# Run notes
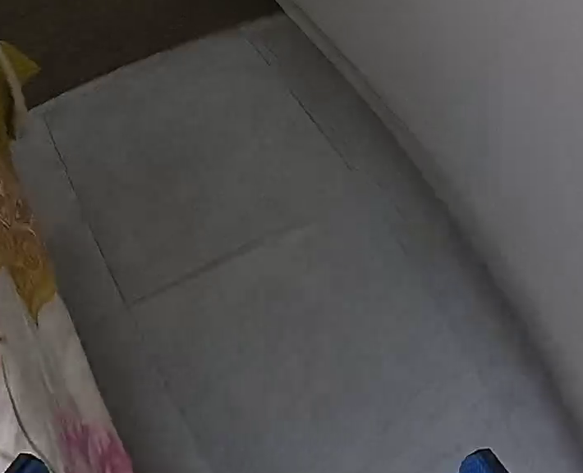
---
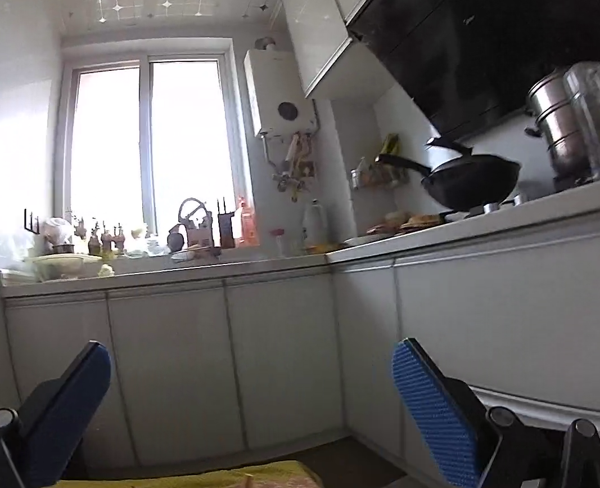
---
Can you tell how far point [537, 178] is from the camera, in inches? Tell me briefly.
Around 37.8 inches.
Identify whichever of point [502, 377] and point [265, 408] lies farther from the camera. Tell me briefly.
Farther: point [265, 408]
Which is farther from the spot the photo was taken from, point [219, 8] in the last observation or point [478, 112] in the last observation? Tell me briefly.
Point [219, 8] in the last observation is further.
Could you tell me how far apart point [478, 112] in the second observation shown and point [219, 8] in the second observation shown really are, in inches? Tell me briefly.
~62.4 inches
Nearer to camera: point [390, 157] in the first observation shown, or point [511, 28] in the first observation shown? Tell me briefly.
Point [511, 28] in the first observation shown is the nearer one.
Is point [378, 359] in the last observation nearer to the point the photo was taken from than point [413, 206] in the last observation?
yes
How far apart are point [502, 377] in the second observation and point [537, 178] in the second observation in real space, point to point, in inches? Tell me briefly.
~28.5 inches
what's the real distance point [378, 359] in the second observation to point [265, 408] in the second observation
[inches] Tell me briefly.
Somewhere around 17.6 inches.
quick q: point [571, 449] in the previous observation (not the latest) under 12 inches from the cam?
no
